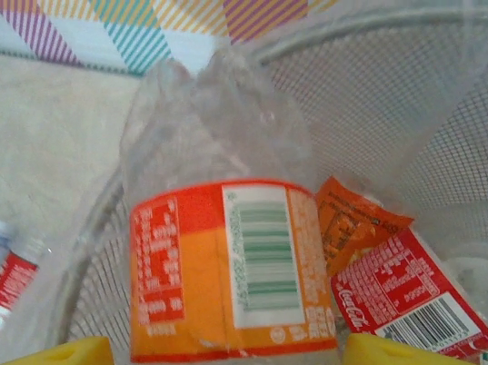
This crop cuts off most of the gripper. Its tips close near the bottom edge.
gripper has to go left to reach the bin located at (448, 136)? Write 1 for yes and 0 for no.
0
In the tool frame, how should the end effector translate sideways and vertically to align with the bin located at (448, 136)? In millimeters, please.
118 millimeters to the right and 29 millimeters up
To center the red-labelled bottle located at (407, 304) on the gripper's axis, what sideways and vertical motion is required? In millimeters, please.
76 millimeters to the right and 24 millimeters down
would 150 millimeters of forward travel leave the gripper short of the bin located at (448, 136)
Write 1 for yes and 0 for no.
0
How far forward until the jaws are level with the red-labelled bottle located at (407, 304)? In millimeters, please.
49 millimeters
